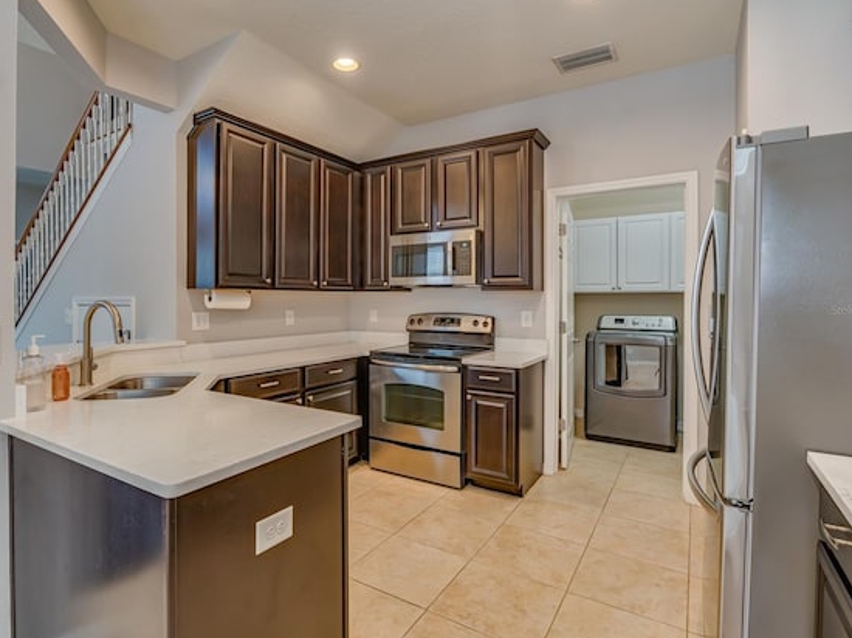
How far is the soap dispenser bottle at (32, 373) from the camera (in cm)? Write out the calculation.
Edges: (32, 336), (33, 411)
Physical span ≈ 26.6 cm
Apparent span = √((33 − 32)² + (411 − 336)²) = 75 px
Focal length ≈ 480 px
Distance = focal length × physical span ÷ apparent span = 480 × 26.6 ÷ 75 = 170.2 cm
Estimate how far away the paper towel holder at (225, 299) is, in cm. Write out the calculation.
Edges: (203, 299), (252, 300)
Physical span ≈ 33.4 cm
Apparent span = √((252 − 203)² + (300 − 299)²) = 49 px
Distance = focal length × physical span ÷ apparent span = 480 × 33.4 ÷ 49 = 327.2 cm
